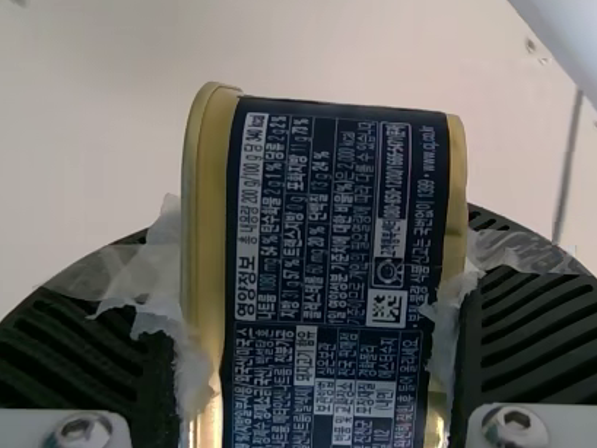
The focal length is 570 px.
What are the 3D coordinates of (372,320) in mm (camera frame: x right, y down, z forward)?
(14, 17, 103)

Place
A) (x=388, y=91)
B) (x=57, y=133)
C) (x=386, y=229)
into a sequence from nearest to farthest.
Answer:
(x=386, y=229)
(x=57, y=133)
(x=388, y=91)

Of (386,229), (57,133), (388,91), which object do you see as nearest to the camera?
(386,229)

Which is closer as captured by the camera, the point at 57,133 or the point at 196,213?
the point at 196,213

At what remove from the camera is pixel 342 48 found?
411 mm

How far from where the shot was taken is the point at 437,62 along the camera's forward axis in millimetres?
494

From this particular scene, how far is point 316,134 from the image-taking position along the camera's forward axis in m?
0.101

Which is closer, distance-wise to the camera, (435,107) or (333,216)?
(333,216)

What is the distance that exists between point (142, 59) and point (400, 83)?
0.749 ft

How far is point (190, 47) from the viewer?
32.8 cm

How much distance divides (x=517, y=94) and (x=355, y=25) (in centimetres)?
27.0

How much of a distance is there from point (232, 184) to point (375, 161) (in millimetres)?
25

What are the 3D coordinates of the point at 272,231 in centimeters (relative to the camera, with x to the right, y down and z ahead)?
(-0.4, 0.1, 10.1)

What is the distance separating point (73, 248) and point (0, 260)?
0.033m

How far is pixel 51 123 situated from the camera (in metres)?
0.284

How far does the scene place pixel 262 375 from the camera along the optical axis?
4.14 inches

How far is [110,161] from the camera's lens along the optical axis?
30.6 cm

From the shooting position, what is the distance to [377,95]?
0.444 m

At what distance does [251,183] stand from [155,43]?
24.0 centimetres

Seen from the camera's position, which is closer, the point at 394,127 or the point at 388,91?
the point at 394,127

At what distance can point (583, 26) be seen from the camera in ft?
2.008

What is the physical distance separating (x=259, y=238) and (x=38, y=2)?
0.229m

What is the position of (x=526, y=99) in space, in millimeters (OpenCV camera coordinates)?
(257, -140, 616)
